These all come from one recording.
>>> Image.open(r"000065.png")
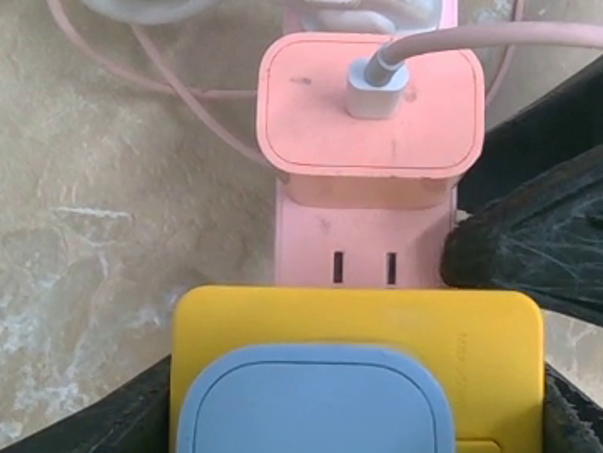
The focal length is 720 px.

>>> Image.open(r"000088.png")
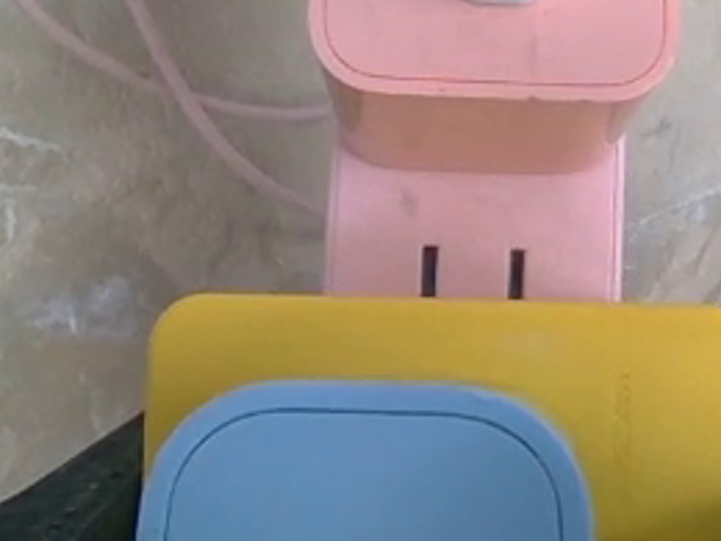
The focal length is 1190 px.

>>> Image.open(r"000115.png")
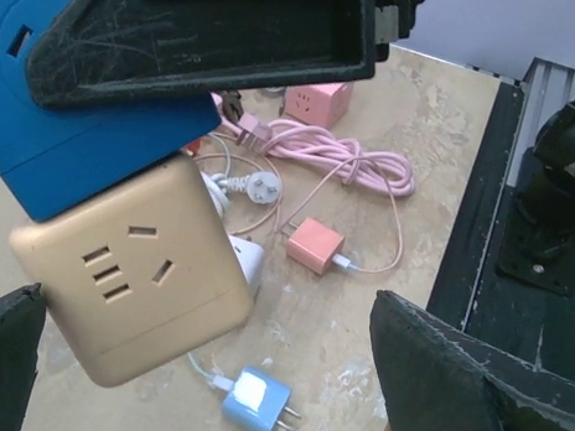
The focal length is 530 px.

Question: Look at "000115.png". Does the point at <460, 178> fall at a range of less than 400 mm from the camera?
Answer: Nope

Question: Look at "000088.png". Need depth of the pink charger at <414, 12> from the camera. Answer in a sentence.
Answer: The depth at the pink charger at <414, 12> is 138 mm.

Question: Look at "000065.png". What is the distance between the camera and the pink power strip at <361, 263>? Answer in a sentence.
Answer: Looking through the camera, the pink power strip at <361, 263> is about 151 mm away.

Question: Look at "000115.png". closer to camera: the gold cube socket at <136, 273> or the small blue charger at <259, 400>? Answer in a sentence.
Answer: Looking at the gold cube socket at <136, 273> and the small blue charger at <259, 400>, the camera sits closer to the gold cube socket.

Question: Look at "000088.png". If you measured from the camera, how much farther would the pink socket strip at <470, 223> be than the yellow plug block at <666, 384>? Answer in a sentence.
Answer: Seen from the camera, the pink socket strip at <470, 223> lies further off than the yellow plug block at <666, 384> by about 60 mm.

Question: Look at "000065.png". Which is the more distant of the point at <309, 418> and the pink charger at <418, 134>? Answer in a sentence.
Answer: Comparing the pink charger at <418, 134> and the point at <309, 418>, the more distant object is the pink charger at <418, 134>.

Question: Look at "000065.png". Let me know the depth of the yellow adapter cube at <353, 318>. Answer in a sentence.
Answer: Seen from the camera, the yellow adapter cube at <353, 318> lies at a depth of 112 mm.

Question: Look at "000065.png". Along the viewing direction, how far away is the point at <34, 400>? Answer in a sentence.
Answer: The point at <34, 400> has a depth from the camera of 228 mm.

